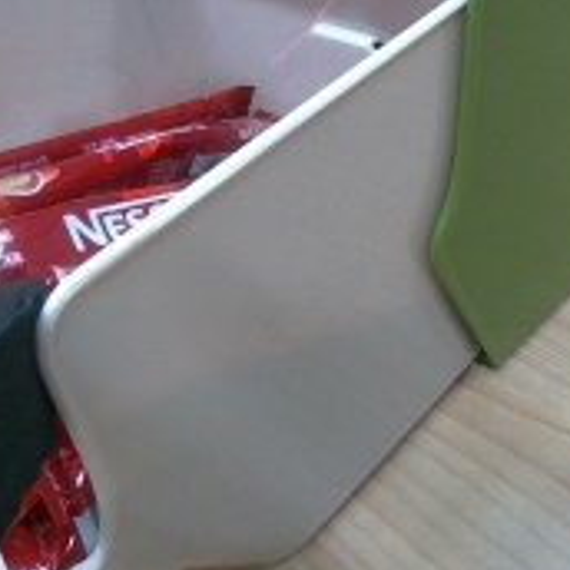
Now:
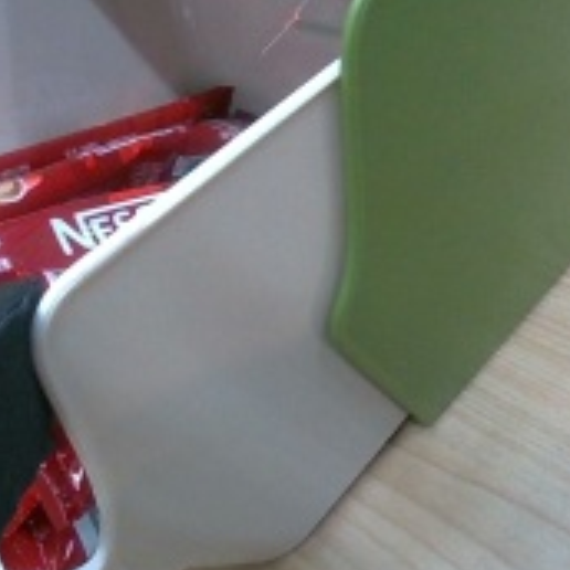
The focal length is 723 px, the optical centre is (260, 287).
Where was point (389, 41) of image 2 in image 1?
out of view
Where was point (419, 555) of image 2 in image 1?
[488, 480]
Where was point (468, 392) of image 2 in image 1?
[535, 340]
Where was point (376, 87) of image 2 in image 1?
[496, 16]
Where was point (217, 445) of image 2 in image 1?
[324, 345]
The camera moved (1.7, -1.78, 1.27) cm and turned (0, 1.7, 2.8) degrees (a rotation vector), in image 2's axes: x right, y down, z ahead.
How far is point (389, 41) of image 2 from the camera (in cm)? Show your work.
Match in image 1: out of view, so can't triangulate
Depth by eye ≈ 11.4 cm
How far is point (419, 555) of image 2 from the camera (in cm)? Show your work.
Match in image 1: (488, 480)
Lens distortion: small
Corrected for the turn = (488, 480) rotated by (0, -1.7, -2.8) degrees = (474, 468)
Parallax in y = 468 - 555 = -87 px
Pixels from centre = 468 - 287 = 181 px
Depth = (focal length · move down - pixels from centre · move ahead) / parallax = (723 · (-1.78) - 181 · 1.27) / (-87) = (-1286.94 - 229.87) / (-87) = -1516.81 / (-87) = 17.4 cm
